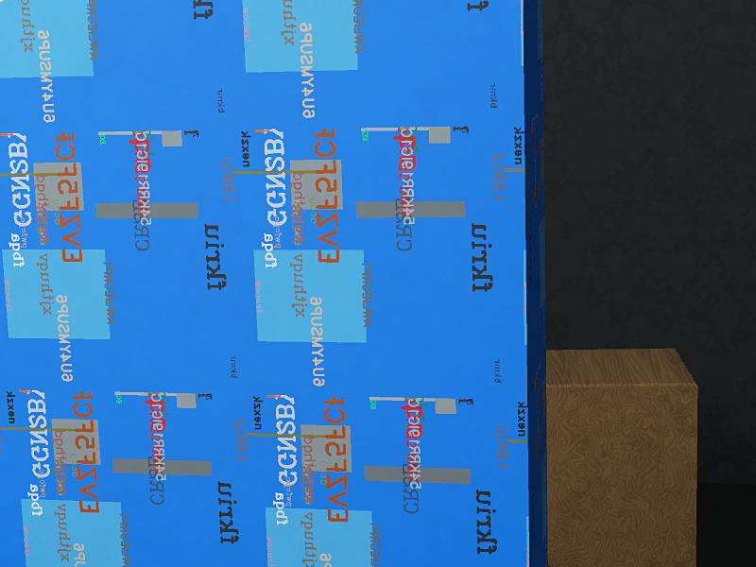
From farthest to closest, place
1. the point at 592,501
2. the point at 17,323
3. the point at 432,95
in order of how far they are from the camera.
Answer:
the point at 592,501 → the point at 17,323 → the point at 432,95

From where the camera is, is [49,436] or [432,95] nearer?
[432,95]

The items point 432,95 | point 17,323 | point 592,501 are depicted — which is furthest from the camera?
point 592,501

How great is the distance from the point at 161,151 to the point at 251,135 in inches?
0.83

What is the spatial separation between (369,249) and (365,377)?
2.9cm

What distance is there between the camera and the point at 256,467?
33.5cm

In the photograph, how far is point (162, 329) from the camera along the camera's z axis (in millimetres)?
333

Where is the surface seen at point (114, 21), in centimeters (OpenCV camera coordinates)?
(-5.8, -5.7, 32.2)

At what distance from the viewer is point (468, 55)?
30.9 cm

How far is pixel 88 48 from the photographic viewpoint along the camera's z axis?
324 millimetres

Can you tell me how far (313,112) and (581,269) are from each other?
3161 millimetres

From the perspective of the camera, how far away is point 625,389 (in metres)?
2.412

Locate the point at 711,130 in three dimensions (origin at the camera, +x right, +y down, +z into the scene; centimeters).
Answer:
(75.2, -34.4, 331.5)

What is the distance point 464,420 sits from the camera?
0.324 meters

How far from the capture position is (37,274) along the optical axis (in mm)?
336

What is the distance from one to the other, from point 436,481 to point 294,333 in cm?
4.6

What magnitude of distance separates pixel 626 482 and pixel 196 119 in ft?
7.206

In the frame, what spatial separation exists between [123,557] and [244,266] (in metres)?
0.077

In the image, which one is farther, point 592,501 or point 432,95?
point 592,501

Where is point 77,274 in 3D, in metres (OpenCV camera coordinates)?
(-0.069, -0.002, 0.334)

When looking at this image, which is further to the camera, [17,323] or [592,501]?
[592,501]

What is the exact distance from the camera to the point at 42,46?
1.069 feet

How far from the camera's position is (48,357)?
0.339 m
